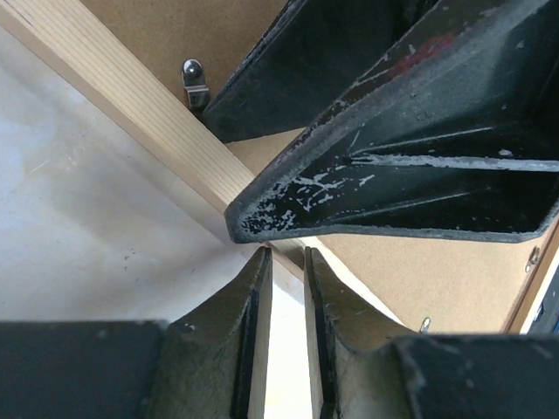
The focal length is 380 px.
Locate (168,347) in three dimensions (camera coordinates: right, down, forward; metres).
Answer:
(-0.010, 0.012, 0.032)

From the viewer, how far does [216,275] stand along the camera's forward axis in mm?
153

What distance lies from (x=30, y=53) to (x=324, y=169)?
9.2 cm

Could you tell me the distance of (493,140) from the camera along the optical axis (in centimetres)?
8.2

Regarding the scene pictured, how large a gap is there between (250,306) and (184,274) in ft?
0.208

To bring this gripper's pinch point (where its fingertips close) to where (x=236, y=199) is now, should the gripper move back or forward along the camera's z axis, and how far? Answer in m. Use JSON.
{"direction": "back", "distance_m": 0.059}

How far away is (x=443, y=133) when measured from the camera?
0.273 feet

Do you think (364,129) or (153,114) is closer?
(364,129)

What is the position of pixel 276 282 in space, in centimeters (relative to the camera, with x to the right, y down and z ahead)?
(-0.1, 3.3, 17.1)

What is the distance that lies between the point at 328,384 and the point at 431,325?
0.656ft

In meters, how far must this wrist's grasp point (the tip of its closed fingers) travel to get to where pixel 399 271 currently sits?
0.089

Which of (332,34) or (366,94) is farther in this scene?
(332,34)

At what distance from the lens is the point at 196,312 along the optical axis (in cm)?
8.7

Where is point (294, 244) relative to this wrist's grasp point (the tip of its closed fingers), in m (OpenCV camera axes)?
(0.003, -0.005, 0.009)

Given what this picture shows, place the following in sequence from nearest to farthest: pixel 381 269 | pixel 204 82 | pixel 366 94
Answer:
pixel 366 94 → pixel 204 82 → pixel 381 269

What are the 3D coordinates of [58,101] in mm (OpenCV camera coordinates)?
(-66, -32, 114)

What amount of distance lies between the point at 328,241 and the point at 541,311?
0.313 metres

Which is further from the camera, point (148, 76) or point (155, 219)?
point (155, 219)

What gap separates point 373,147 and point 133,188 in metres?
0.085

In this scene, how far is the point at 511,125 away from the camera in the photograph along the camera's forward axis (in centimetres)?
8.4

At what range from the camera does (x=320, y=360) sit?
0.074 metres

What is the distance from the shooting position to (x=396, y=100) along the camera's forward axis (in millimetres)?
69

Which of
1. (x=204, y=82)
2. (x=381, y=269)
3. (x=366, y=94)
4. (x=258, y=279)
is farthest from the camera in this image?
(x=381, y=269)

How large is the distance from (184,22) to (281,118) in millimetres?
44

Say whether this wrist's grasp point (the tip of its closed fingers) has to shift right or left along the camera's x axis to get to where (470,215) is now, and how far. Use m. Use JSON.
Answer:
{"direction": "right", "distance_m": 0.045}

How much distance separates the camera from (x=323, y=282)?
4.18 inches

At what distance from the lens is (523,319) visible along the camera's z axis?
0.302 metres
